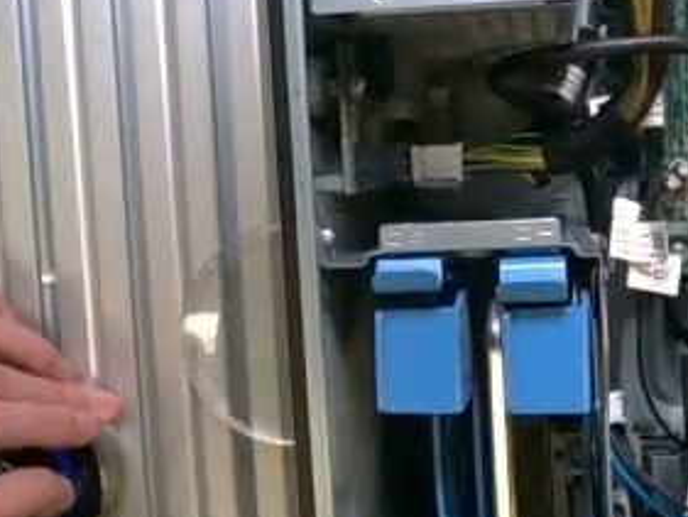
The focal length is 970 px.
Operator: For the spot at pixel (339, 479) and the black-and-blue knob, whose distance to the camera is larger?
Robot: the black-and-blue knob
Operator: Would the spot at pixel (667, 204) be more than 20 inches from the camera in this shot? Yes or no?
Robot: no
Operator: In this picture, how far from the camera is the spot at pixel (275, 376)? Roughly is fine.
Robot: 17 inches
